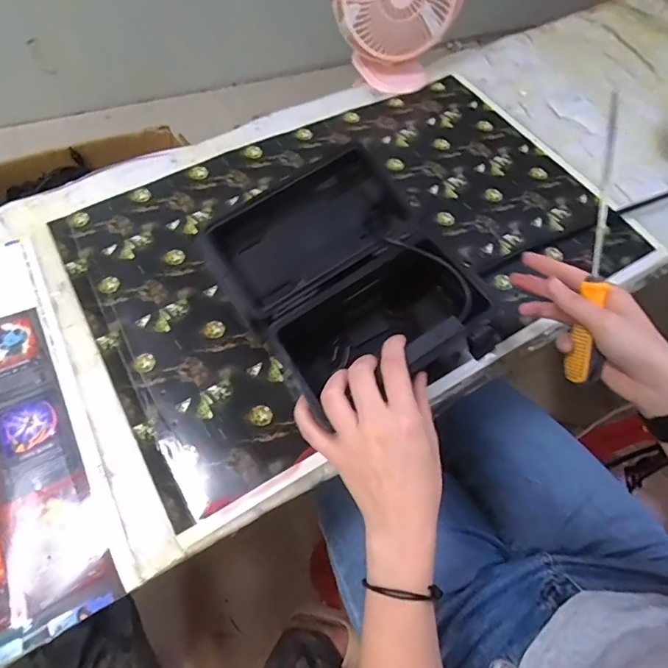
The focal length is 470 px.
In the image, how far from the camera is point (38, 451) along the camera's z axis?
0.410 meters

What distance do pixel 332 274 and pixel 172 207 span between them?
250mm

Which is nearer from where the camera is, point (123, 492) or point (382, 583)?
point (382, 583)

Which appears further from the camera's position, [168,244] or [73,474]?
[168,244]

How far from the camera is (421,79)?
660mm

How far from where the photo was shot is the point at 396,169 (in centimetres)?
58.0

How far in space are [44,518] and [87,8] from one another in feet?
5.537

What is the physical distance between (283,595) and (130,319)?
74.7 cm

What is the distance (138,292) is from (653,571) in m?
0.577

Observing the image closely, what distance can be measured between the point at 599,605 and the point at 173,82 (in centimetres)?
187.5

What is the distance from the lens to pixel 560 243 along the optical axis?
1.727 feet

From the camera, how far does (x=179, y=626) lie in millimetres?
900

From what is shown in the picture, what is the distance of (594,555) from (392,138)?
526 mm

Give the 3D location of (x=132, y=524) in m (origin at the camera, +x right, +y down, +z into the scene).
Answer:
(-0.166, 0.158, 0.388)

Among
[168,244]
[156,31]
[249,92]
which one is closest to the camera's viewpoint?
[168,244]

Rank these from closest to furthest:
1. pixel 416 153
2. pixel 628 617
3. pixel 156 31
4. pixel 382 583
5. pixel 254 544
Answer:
pixel 382 583
pixel 628 617
pixel 416 153
pixel 254 544
pixel 156 31

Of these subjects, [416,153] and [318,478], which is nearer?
[318,478]

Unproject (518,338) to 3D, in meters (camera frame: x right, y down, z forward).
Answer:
(0.183, 0.005, 0.466)

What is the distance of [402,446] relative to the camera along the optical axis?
33.1cm

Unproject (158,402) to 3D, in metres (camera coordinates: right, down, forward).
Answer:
(-0.162, 0.063, 0.434)

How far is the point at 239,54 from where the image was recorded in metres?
1.553

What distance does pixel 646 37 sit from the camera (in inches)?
26.84

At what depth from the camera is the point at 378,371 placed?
354 millimetres
